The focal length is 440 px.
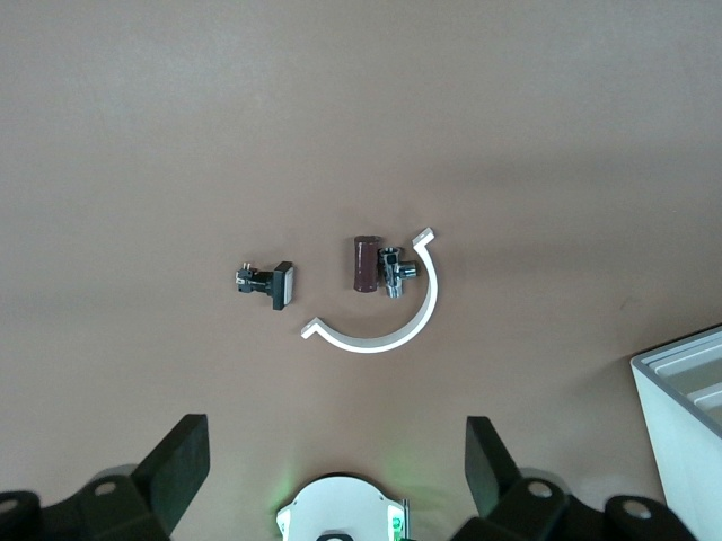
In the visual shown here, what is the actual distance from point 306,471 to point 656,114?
628 millimetres

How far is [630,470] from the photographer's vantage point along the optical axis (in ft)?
2.097

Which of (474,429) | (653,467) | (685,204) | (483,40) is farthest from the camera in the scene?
(653,467)

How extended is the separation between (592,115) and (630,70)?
0.054 m

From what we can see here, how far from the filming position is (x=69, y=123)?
1.510 feet

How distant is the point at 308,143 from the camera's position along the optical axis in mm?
472

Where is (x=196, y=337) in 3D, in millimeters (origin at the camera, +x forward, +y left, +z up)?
(551, 212, -79)

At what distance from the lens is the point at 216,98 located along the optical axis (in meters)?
0.454

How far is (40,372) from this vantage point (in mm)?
565

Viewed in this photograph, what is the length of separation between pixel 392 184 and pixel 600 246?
0.261 m

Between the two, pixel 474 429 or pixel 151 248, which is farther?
pixel 151 248

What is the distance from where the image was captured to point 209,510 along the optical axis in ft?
2.138

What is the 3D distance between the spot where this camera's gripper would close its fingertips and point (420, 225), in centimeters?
36.9

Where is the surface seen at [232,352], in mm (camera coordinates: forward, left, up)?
(559, 168, -98)

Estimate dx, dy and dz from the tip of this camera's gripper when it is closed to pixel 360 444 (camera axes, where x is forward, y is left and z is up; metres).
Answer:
(0.449, -0.005, -0.176)

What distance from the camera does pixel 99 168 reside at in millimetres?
477

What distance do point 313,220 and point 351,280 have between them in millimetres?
85

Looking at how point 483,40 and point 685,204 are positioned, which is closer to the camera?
point 483,40

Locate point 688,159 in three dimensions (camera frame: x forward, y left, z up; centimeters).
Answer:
(48.4, -36.2, 13.0)

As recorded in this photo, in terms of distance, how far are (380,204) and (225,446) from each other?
15.87 inches

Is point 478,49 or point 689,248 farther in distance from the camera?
point 689,248

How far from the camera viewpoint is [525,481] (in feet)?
0.363

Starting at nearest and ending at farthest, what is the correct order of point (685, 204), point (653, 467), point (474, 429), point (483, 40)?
point (474, 429) → point (483, 40) → point (685, 204) → point (653, 467)

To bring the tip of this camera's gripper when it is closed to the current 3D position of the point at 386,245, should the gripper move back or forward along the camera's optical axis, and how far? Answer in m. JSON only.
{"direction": "forward", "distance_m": 0.348}

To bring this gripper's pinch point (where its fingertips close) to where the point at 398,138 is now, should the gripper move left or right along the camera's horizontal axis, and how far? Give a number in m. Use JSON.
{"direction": "right", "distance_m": 0.047}

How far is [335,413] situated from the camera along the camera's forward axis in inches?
23.39

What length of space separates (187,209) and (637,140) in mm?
506
